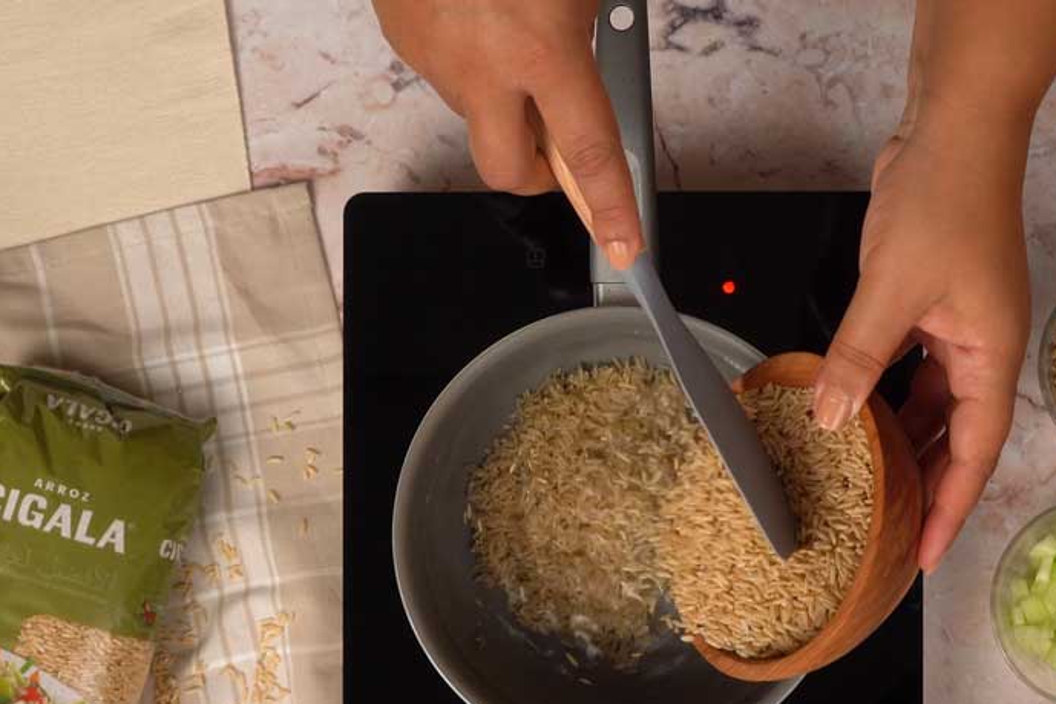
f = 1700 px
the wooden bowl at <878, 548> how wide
About 11.6 cm, judging by the image.

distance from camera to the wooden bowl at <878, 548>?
Roughly 70.6 cm from the viewpoint.

